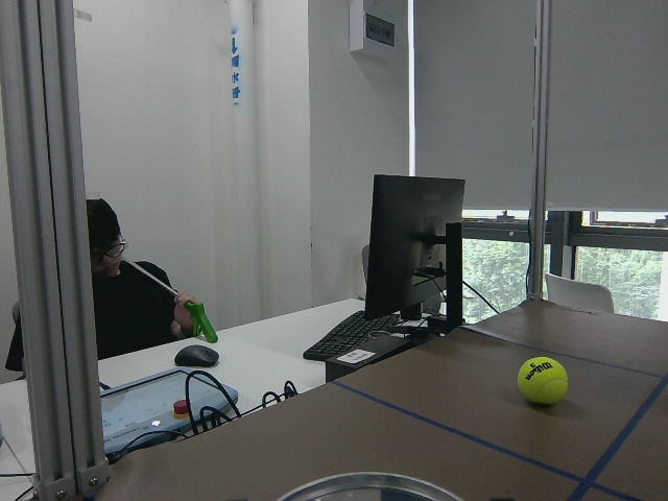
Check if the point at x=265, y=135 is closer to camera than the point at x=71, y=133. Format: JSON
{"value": false}
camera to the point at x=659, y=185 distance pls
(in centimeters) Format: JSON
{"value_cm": 228}
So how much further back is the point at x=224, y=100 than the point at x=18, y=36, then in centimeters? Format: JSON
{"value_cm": 234}
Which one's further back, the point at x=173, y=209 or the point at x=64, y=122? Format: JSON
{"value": "point at x=173, y=209"}
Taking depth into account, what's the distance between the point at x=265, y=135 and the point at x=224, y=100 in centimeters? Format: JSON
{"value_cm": 41}
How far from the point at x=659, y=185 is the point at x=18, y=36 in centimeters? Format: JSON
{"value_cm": 259}
